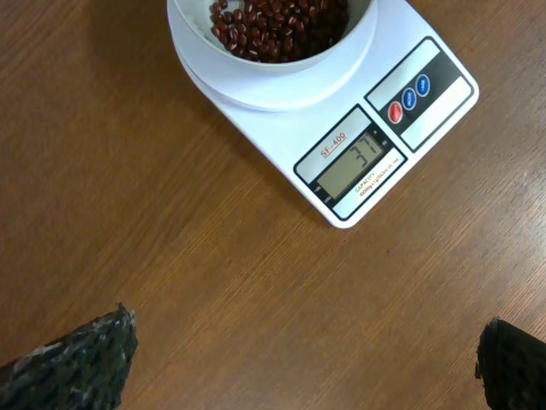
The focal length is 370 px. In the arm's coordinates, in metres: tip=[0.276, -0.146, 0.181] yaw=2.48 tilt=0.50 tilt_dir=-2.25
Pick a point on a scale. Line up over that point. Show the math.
Scale: at (344, 120)
Where the gripper would land: (308, 259)
Gap right in the picture: about 0.024 m
Gap up in the picture: about 0.104 m
Picture right, in the arm's axes = (cos(yaw), sin(yaw)) = (cos(2.48), sin(2.48)) = (-0.789, 0.614)
Picture up, in the arm's axes = (-sin(yaw), cos(yaw)) = (-0.614, -0.789)
Move = gap right * picture right + gap up * picture up = 0.024 * (-0.789, 0.614) + 0.104 * (-0.614, -0.789) = (-0.083, -0.067) m
New position = tip + move = (0.276, -0.146) + (-0.083, -0.067) = (0.193, -0.213) m
Length of the move = sqrt((-0.083)^2 + (-0.067)^2) = 0.107 m
Lined up to begin with (within 0.02 m)? 0.107 >= 0.02, so no
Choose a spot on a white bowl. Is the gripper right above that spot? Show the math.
White bowl: at (298, 66)
Where the gripper would land: (308, 259)
Gap right in the picture: about -0.007 m
Gap up in the picture: about 0.118 m
Picture right, in the arm's axes = (cos(yaw), sin(yaw)) = (cos(2.48), sin(2.48)) = (-0.789, 0.614)
Picture up, in the arm's axes = (-sin(yaw), cos(yaw)) = (-0.614, -0.789)
Move = gap right * picture right + gap up * picture up = -0.007 * (-0.789, 0.614) + 0.118 * (-0.614, -0.789) = (-0.067, -0.097) m
New position = tip + move = (0.276, -0.146) + (-0.067, -0.097) = (0.209, -0.243) m
Length of the move = sqrt((-0.067)^2 + (-0.097)^2) = 0.118 m
Lined up (within 0.02 m)? 0.118 >= 0.02, so no
